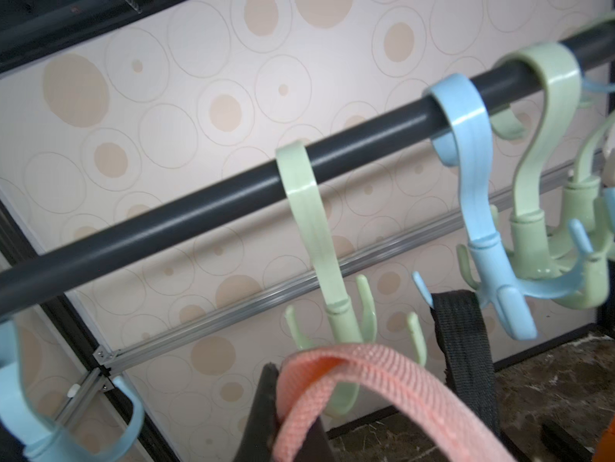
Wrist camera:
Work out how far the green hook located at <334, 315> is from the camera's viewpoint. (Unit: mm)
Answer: 149
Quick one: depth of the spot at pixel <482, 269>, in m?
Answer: 0.148
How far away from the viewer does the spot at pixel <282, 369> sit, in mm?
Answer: 78
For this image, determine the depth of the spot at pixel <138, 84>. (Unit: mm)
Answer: 410
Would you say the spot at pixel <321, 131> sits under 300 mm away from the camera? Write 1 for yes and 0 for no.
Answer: 0
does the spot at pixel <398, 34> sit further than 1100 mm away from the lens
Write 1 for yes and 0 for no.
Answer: 0
